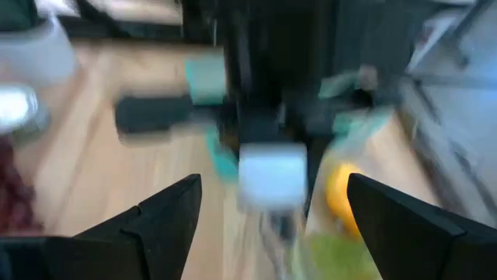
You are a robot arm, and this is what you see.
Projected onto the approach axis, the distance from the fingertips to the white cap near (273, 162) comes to 0.9 inches.
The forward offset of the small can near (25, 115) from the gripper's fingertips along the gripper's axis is 8.6 inches.
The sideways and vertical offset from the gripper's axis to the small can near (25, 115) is 12.0 inches to the left and 1.0 inches down.
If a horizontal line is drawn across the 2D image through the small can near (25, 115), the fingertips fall below it.
